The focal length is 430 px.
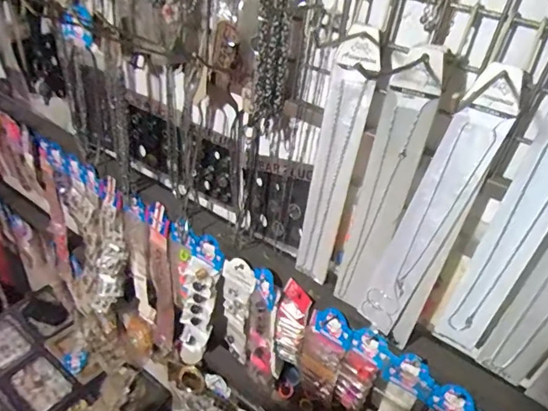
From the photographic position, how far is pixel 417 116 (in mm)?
339

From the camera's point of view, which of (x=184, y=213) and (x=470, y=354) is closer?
(x=470, y=354)

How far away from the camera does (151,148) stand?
0.63 metres

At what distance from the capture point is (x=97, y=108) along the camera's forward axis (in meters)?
0.67

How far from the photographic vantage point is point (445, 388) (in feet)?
1.40

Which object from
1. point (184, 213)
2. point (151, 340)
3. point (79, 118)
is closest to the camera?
point (184, 213)

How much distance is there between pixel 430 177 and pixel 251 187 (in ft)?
0.74

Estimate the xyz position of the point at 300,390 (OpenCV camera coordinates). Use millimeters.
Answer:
(39, 273, 634)

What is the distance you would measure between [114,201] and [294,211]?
0.31m

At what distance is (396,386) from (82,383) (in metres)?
0.83

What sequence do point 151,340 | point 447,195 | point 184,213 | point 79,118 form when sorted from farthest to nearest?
point 151,340, point 79,118, point 184,213, point 447,195

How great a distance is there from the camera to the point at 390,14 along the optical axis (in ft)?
1.16

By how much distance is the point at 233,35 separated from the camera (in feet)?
1.38

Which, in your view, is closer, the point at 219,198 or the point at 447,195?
the point at 447,195

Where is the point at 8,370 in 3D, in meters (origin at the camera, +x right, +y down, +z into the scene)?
(-0.625, 0.388, 1.031)

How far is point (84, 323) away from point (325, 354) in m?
0.83

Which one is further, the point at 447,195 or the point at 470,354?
the point at 470,354

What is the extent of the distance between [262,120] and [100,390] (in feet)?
2.78

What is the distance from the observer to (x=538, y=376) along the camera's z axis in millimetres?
383

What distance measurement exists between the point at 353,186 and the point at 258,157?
121 millimetres

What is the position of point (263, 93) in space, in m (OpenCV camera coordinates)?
(-0.010, -0.111, 0.427)

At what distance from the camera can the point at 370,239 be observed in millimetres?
420

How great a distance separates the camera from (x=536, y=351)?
376 mm
